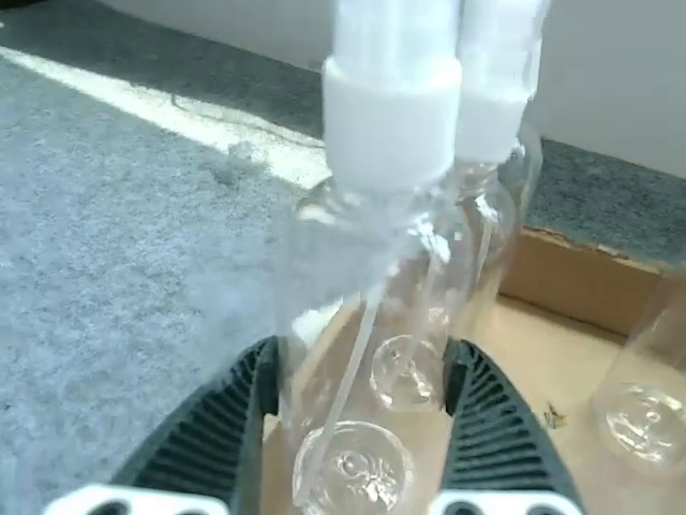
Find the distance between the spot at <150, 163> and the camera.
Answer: approx. 30.8 centimetres
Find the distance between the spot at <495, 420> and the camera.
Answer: approx. 9.6 centimetres
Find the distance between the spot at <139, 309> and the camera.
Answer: approx. 21.7 centimetres
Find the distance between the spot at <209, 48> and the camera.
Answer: approx. 45.9 centimetres
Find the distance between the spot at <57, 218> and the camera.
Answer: approx. 26.3 centimetres
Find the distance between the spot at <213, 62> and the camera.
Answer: approx. 43.7 centimetres
